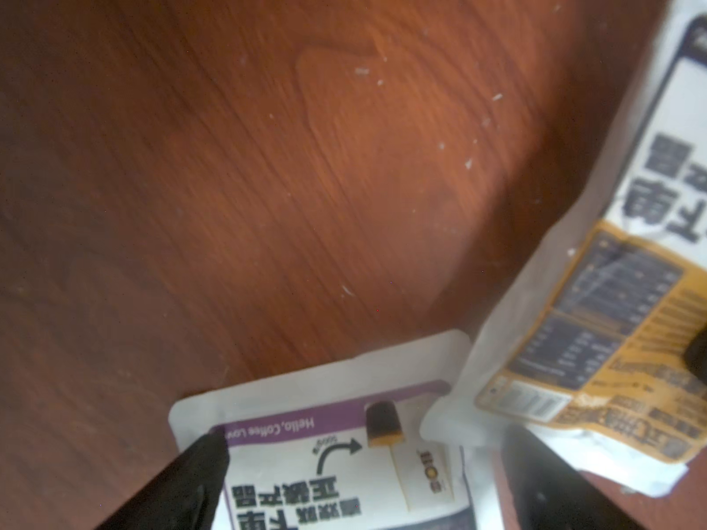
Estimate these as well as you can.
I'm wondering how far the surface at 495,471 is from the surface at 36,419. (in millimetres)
156
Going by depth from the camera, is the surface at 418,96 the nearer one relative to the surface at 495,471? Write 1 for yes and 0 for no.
1
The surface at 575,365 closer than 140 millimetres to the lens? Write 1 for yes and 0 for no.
1
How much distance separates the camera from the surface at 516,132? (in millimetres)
83
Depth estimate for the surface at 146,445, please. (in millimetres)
102
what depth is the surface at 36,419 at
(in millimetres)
101
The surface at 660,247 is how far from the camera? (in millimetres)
66
